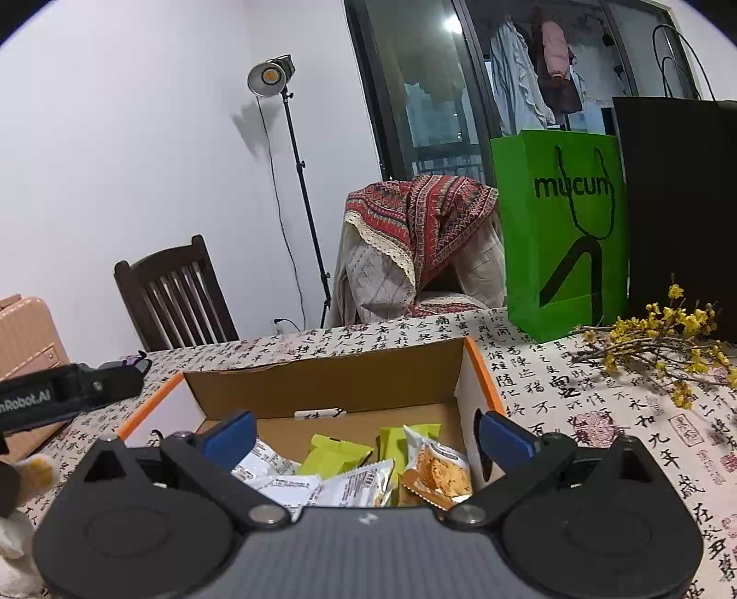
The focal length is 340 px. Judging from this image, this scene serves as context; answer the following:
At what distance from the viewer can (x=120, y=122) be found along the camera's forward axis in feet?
2.270

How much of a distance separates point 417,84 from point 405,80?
0.232 ft

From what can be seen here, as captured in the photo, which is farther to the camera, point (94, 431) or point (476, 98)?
point (476, 98)

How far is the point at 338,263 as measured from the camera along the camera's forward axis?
119.9 centimetres

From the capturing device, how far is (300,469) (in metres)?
0.264

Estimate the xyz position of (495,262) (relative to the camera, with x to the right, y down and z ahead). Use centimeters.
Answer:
(41.9, -23.4, 106.9)

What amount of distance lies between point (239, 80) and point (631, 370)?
1988 mm

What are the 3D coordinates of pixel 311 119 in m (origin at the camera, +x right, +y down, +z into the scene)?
(-0.293, -1.081, 1.475)

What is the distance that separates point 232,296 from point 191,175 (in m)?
0.521

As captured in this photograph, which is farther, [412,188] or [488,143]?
[488,143]

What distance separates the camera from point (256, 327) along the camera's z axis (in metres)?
1.476

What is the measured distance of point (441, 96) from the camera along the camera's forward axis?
1571mm

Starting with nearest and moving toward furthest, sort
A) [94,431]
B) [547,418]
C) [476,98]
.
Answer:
[547,418], [94,431], [476,98]

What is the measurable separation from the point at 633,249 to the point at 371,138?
1.595 m

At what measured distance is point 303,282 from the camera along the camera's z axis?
5.794ft

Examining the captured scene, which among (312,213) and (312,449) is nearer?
(312,449)

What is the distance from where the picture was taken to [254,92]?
3.967 ft

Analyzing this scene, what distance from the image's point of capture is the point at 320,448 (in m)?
0.286

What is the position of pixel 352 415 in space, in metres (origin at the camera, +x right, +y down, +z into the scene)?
(-0.018, 0.088, 0.356)

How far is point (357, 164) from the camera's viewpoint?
5.337 ft

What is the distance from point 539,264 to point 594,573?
40.2 centimetres

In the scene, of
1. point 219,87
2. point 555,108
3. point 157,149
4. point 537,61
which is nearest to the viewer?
point 157,149

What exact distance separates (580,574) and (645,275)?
0.476 m
